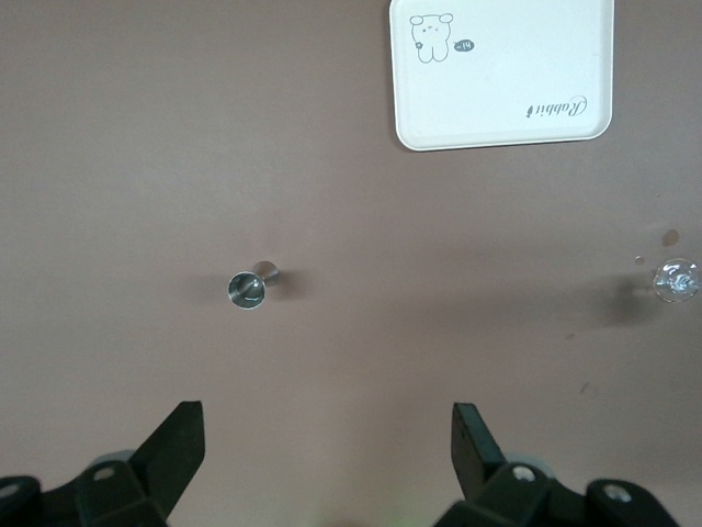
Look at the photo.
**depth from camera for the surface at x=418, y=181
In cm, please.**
62.2 cm

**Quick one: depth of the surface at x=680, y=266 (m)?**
0.641 m

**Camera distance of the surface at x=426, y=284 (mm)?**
645 mm

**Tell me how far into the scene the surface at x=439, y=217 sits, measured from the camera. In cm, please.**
63.0 cm

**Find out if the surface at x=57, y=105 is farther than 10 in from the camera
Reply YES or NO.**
YES

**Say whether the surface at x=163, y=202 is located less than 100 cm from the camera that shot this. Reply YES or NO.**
YES

